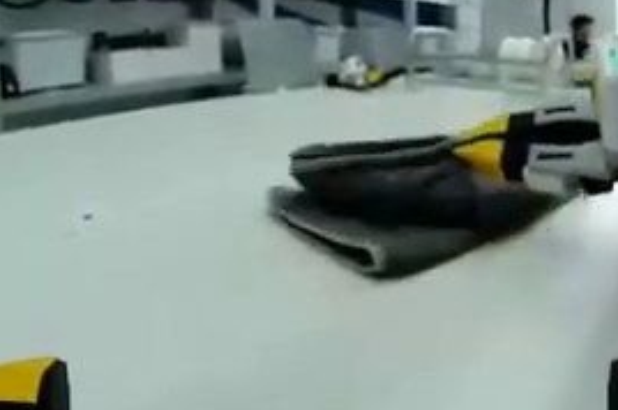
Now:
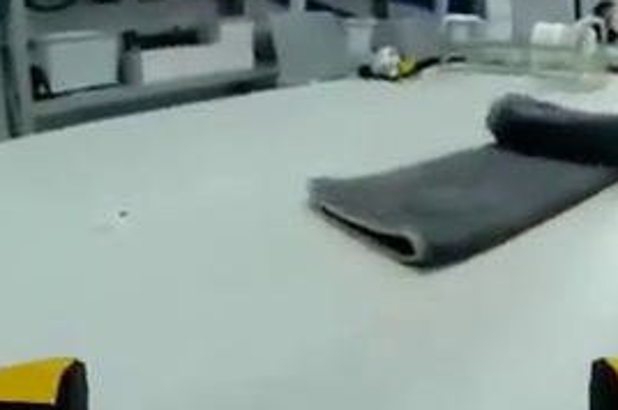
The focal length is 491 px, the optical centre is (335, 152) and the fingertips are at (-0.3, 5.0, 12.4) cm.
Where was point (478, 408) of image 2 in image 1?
out of view
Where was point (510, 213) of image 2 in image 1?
[469, 226]
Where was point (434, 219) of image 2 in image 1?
[394, 231]
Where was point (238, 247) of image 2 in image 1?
[202, 254]
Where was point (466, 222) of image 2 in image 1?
[425, 234]
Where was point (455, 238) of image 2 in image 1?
[413, 250]
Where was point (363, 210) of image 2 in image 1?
[323, 221]
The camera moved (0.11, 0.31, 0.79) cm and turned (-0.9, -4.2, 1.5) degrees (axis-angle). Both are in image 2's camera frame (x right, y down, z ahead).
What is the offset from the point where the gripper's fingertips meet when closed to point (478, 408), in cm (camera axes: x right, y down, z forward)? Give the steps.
Same point in image 1: out of view, so can't triangulate
Estimated depth: about 17.7 cm
Right of the camera: about 5.9 cm
Down from the camera: about 10.6 cm
Offset = (right, down, depth) - fingertips = (5.9, 10.6, 17.7) - (-0.3, 5.0, 12.4) = (6.2, 5.6, 5.3) cm
Is that point where the fingertips would close? no
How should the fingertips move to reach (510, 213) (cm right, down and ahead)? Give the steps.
Same point in image 1: (469, 226)
Lens distortion: small
Without the rotation = (469, 226) rotated by (0.9, 4.2, -1.5) degrees = (510, 216)
Disparity in y = 216 - 213 = 3 px, too small to triangulate
Estimated depth: about 35.4 cm
Right of the camera: about 13.3 cm
Down from the camera: about 4.6 cm
Offset = (right, down, depth) - fingertips = (13.3, 4.6, 35.4) - (-0.3, 5.0, 12.4) = (13.6, -0.4, 23.0) cm
Is that point where the fingertips would close? no
